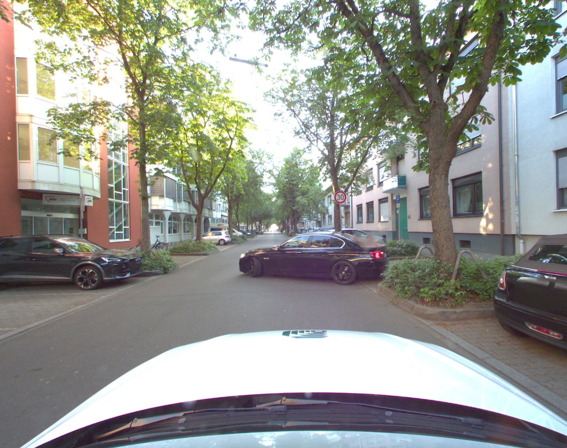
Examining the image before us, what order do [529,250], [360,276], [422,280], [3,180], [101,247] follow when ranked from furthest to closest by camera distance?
1. [3,180]
2. [101,247]
3. [360,276]
4. [422,280]
5. [529,250]

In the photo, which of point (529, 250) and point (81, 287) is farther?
point (81, 287)

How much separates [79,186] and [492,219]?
19.2 meters

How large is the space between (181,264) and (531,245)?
12.8 m

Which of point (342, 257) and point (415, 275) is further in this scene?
point (342, 257)

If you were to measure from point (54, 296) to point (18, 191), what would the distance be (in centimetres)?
853

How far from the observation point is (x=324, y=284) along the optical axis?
290 inches

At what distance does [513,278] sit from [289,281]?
546 cm

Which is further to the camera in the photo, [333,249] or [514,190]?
[514,190]

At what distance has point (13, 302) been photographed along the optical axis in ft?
22.1

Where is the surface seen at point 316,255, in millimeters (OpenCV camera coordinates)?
(983, 891, 7699)

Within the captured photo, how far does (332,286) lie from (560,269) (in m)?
4.74

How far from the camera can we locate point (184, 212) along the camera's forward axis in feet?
99.0

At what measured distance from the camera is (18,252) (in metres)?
8.01

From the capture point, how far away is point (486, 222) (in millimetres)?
11050

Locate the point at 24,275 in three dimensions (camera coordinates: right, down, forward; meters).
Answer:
(-7.05, 1.40, 7.96)

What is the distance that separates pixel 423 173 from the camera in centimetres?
1578

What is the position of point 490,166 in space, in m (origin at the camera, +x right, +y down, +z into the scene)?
(8.63, -2.33, 10.77)

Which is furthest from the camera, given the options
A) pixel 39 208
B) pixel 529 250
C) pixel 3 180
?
pixel 39 208

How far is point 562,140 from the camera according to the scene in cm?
796

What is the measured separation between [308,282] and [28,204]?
56.4 ft

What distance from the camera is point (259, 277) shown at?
8.50 m

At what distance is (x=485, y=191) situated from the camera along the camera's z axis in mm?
11070
